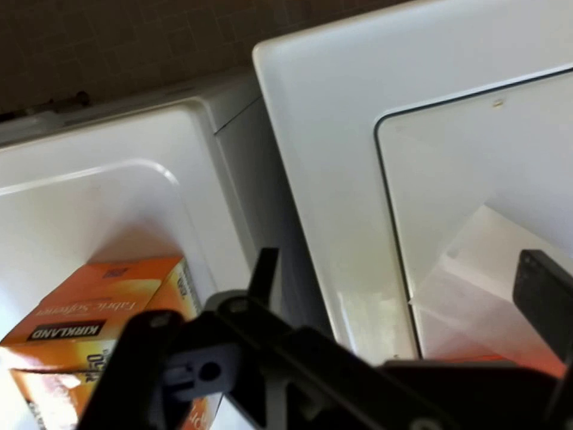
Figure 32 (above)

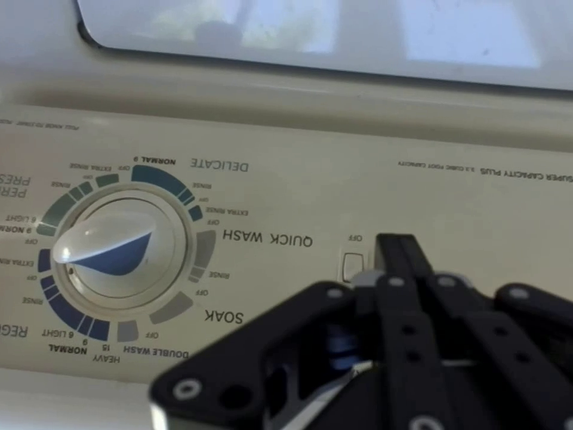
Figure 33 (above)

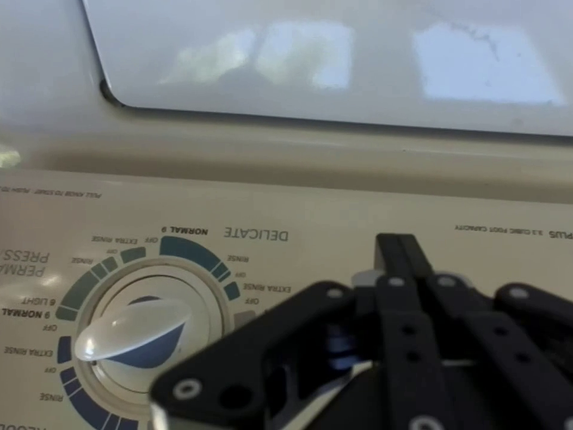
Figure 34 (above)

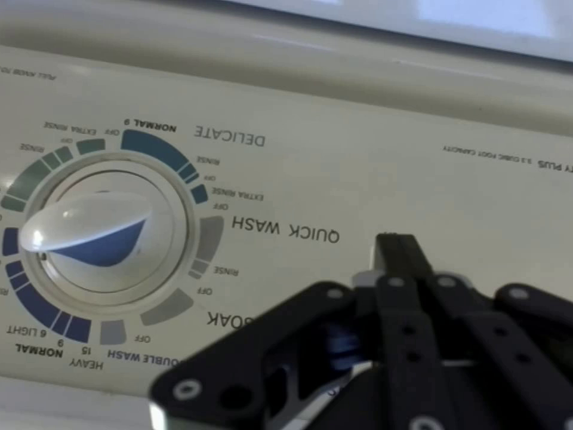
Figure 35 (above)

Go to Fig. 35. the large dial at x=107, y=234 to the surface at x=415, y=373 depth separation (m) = 0.084
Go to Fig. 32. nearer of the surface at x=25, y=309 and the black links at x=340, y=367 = black links at x=340, y=367
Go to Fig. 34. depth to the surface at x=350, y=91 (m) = 0.228
